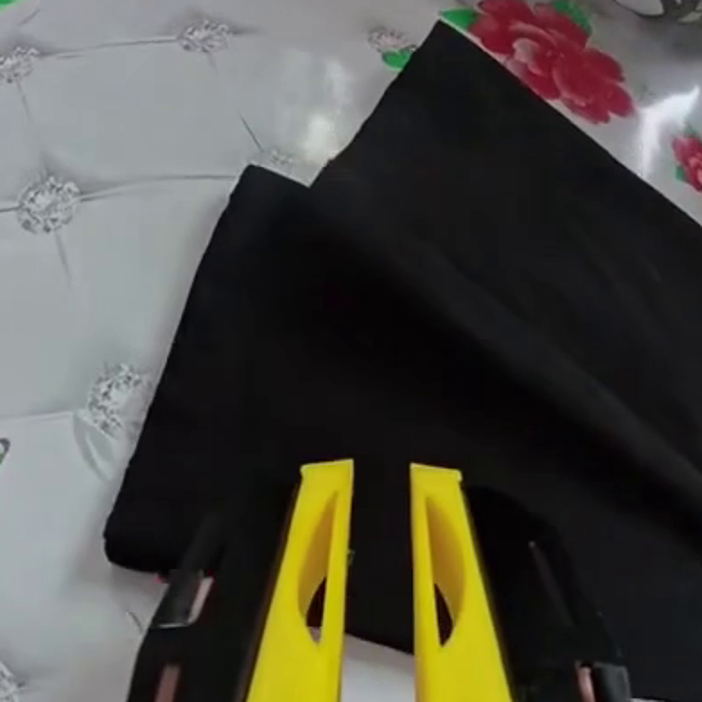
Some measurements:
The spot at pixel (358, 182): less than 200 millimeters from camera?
No
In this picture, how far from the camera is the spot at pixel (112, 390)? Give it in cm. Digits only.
20.9
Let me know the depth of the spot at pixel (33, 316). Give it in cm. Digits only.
21.2
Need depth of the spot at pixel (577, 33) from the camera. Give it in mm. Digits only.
371
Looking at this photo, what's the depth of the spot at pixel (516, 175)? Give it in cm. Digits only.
29.2
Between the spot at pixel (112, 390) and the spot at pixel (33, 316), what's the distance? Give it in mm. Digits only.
55
